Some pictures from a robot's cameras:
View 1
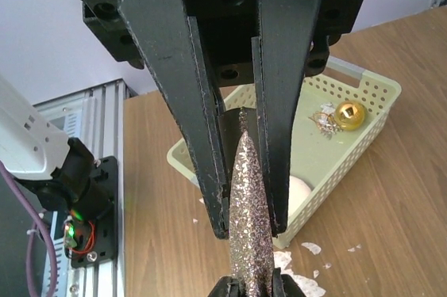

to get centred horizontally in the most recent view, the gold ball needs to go left.
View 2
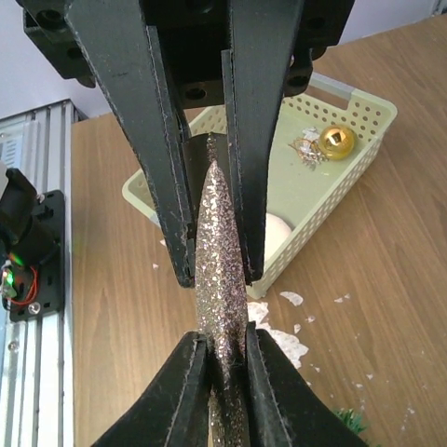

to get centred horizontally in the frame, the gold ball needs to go left.
